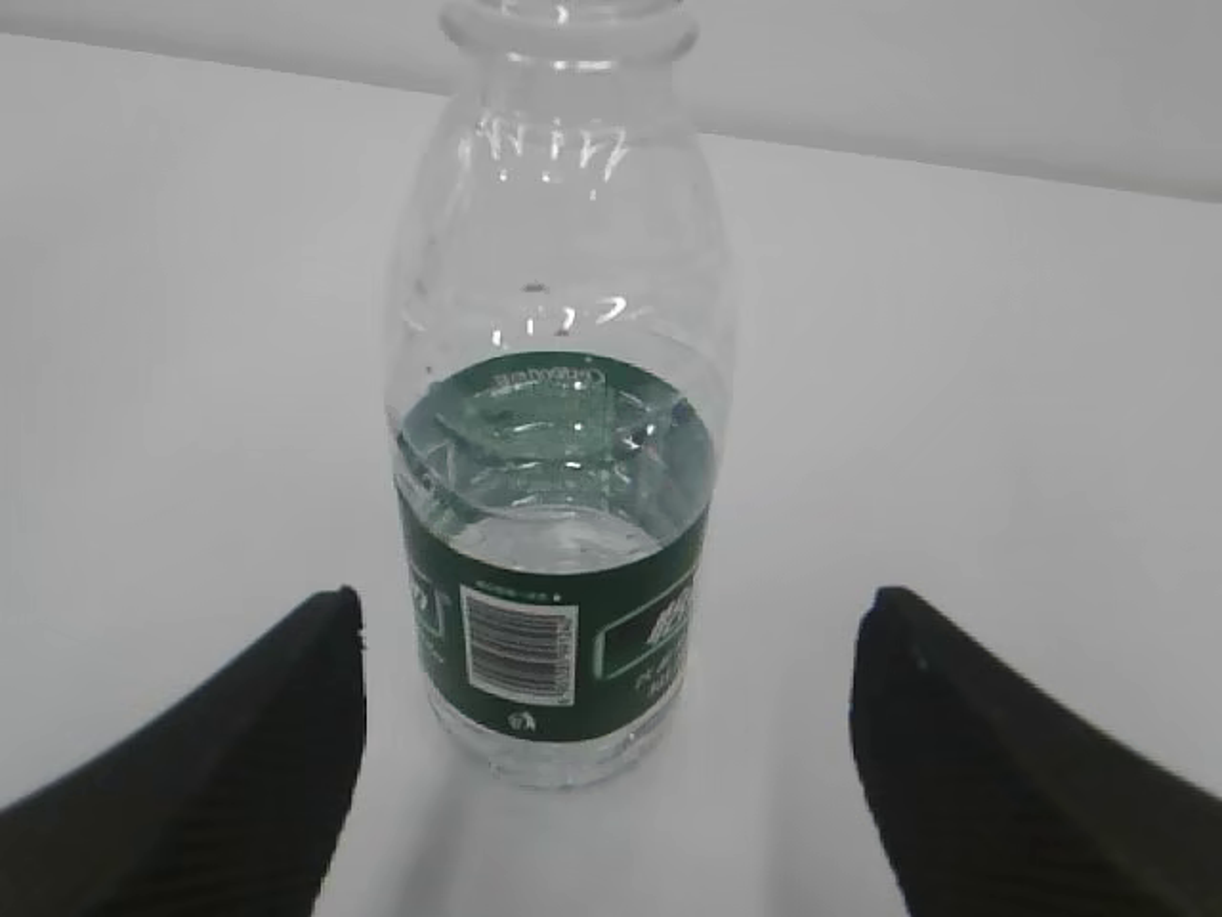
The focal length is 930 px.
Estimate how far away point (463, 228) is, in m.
0.38
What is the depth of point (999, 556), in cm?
25.8
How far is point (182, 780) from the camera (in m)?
0.08
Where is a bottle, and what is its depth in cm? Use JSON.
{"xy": [562, 310], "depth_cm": 33.7}
